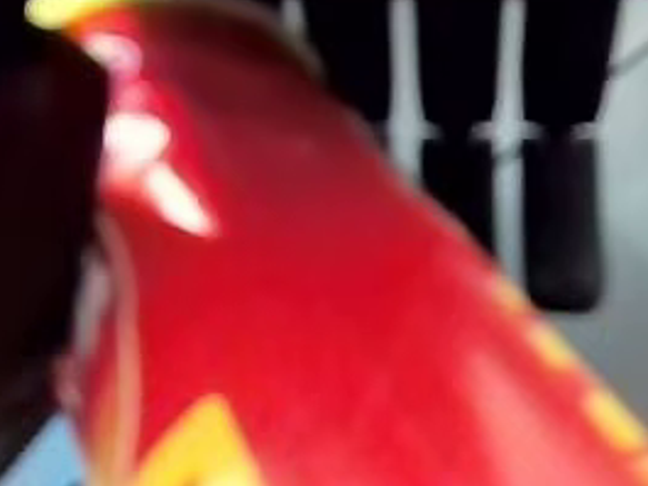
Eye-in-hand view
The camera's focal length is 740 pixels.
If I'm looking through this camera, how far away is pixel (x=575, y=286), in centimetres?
roughly 11.4 centimetres
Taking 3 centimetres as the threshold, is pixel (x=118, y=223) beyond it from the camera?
yes
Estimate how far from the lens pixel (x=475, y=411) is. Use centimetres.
roughly 6.4 centimetres
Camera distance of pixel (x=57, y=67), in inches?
roughly 2.6 inches
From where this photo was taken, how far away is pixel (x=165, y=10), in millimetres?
roughly 97 millimetres
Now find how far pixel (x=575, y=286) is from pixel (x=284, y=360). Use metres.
roughly 0.062 metres
